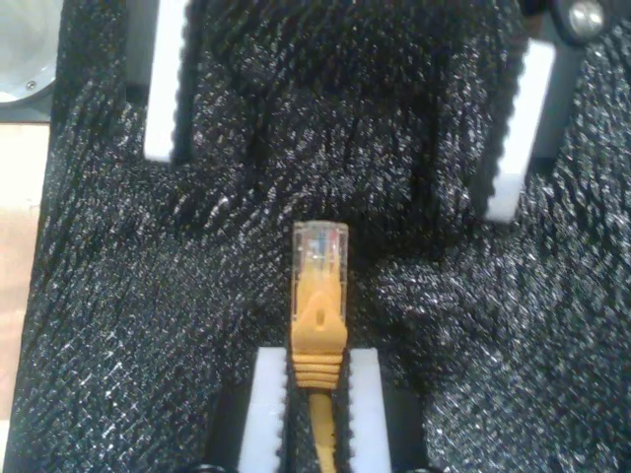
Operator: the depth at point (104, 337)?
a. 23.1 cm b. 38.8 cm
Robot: b. 38.8 cm
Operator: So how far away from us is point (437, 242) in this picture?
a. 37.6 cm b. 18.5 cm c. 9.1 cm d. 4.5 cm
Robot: a. 37.6 cm
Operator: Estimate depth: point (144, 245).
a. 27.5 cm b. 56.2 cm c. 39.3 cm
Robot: c. 39.3 cm
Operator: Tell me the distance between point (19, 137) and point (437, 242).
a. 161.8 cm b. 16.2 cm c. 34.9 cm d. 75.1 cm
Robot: c. 34.9 cm
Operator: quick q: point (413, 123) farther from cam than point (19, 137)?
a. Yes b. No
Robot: b. No
